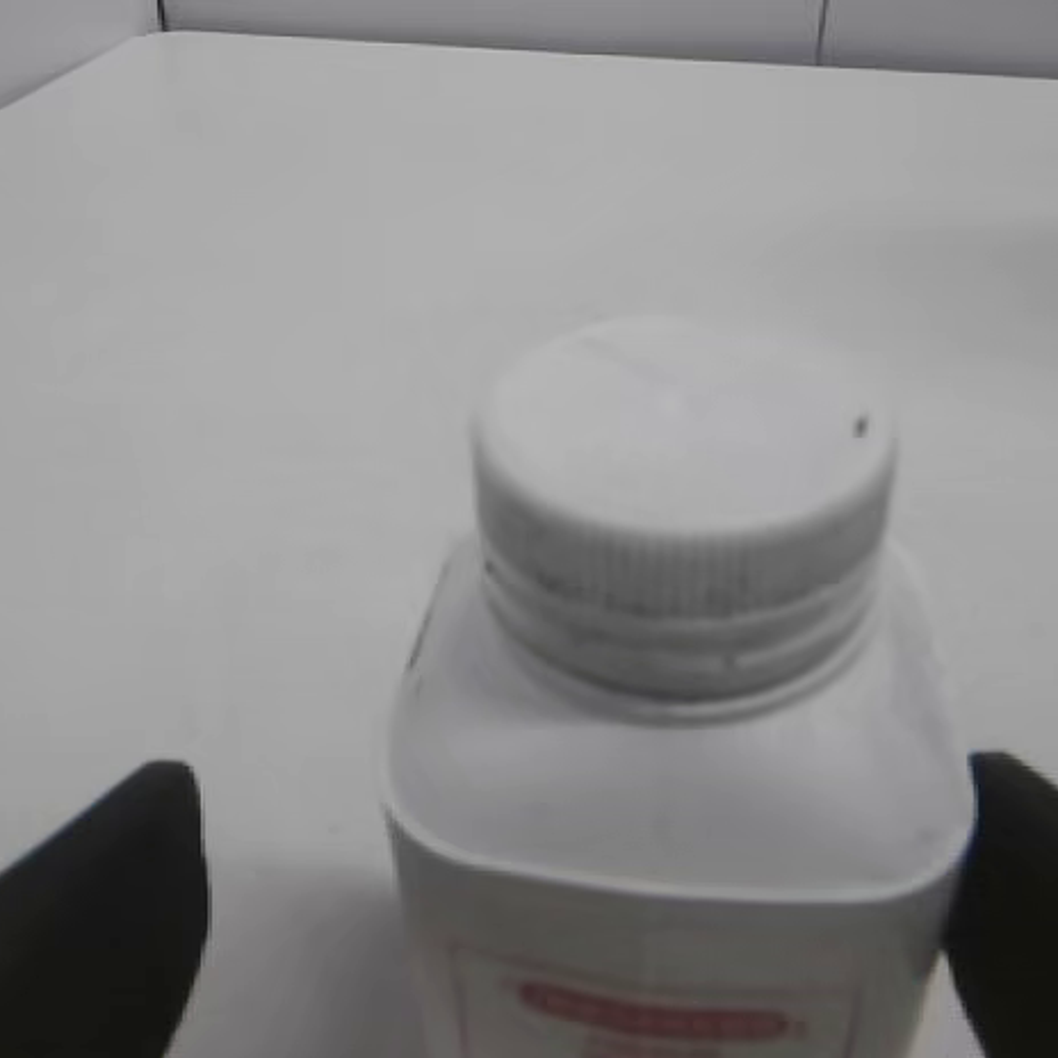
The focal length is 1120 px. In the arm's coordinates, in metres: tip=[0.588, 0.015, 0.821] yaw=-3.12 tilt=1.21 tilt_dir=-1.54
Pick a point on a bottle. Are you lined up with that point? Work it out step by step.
Bottle: at (676, 801)
Spot straight below the gripper: (572, 841)
Error right in the picture ~ 0.009 m
Error up in the picture ~ -0.008 m (measured in the arm's xy plane; from this camera angle, the point appears above the landing spot)
Picture right, in the arm's axes = (cos(yaw), sin(yaw)) = (cos(-3.12), sin(-3.12)) = (-1.000, -0.022)
Picture up, in the arm's axes = (-sin(yaw), cos(yaw)) = (0.022, -1.000)
Move = error right * picture right + error up * picture up = 0.009 * (-1.000, -0.022) + (-0.008) * (0.022, -1.000) = (-0.009, 0.008) m
Target = tip + move = (0.588, 0.015) + (-0.009, 0.008) = (0.579, 0.023) m
Length of the move = sqrt((-0.009)**2 + 0.008**2) = 0.012 m
Lined up (within 0.02 m)? 0.012 < 0.02, so yes
